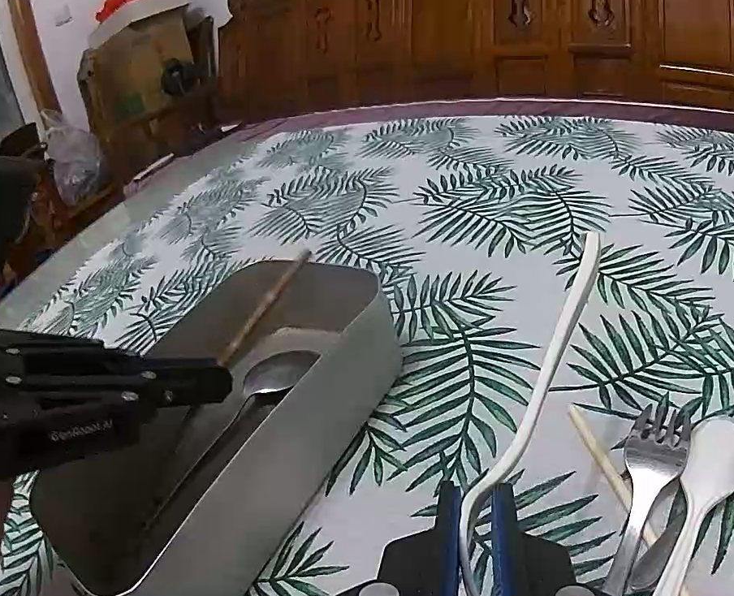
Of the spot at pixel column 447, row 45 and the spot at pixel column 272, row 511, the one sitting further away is the spot at pixel column 447, row 45.
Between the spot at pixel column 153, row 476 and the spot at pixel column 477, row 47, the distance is 1.36 m.
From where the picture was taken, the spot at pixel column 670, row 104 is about 0.98 m away.
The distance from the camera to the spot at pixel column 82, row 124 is 1.97 m.
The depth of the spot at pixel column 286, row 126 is 1.60 m.
